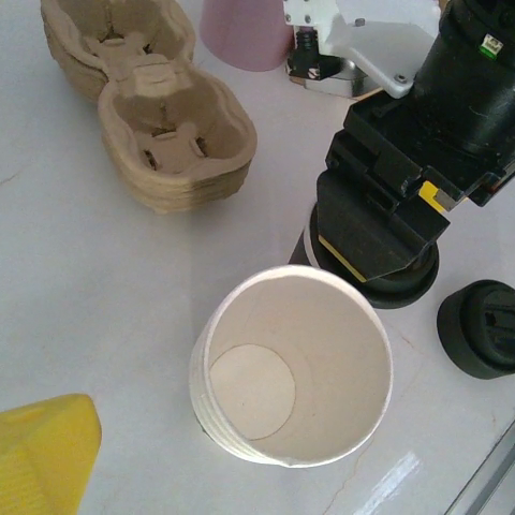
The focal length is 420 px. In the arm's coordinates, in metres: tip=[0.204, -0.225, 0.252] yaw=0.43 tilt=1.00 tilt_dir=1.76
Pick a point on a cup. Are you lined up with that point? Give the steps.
Cup: pixel (249, 381)
Spot straight below the gripper: (237, 446)
Error right in the picture ≈ 0.035 m
Error up in the picture ≈ 0.060 m
Picture right, in the arm's axes = (cos(yaw), sin(yaw)) = (cos(0.43), sin(0.43)) = (0.909, 0.417)
Picture up, in the arm's axes = (-sin(yaw), cos(yaw)) = (-0.417, 0.909)
Move = error right * picture right + error up * picture up = 0.035 * (0.909, 0.417) + 0.060 * (-0.417, 0.909) = (0.007, 0.069) m
Goal = tip + move = (0.204, -0.225) + (0.007, 0.069) = (0.211, -0.156) m
Distance to move = sqrt(0.007^2 + 0.069^2) = 0.069 m
Lined up (within 0.02 m)? 0.069 >= 0.02, so no
